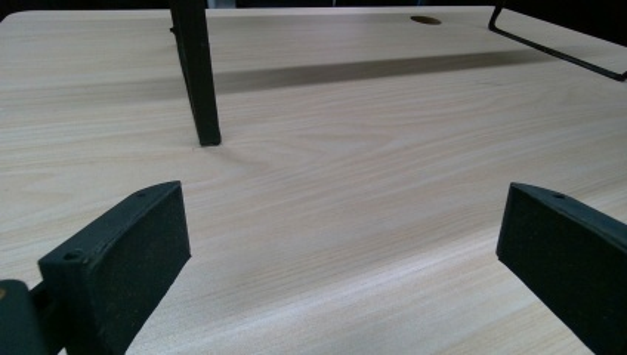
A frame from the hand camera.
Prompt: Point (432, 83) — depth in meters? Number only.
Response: 0.329

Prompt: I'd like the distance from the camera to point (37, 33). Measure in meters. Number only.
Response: 0.339

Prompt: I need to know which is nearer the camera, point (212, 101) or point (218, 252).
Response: point (218, 252)

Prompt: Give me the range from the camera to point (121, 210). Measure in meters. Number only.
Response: 0.070

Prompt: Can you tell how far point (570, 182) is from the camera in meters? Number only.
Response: 0.217

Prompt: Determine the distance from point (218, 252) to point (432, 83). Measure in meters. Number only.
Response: 0.278

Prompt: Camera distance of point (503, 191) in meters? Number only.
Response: 0.203

